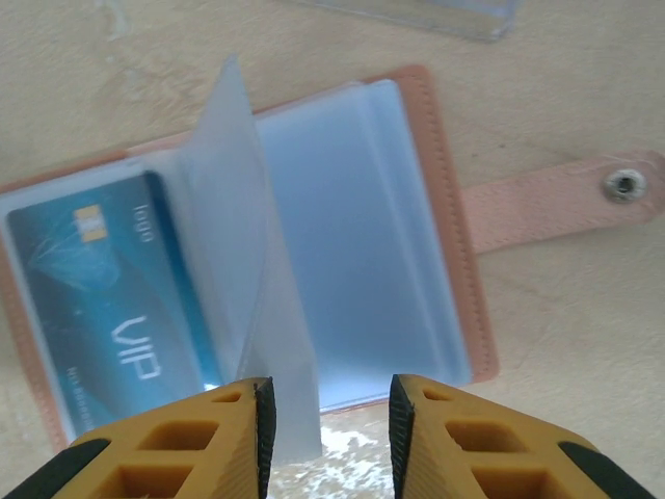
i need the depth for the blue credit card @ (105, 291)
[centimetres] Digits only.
13.5
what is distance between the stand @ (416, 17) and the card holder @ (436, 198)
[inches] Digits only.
2.3
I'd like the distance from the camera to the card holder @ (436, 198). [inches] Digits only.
5.3
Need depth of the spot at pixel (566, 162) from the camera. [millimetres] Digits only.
131
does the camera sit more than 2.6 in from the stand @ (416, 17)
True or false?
True.
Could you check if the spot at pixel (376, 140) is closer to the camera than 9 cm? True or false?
False.
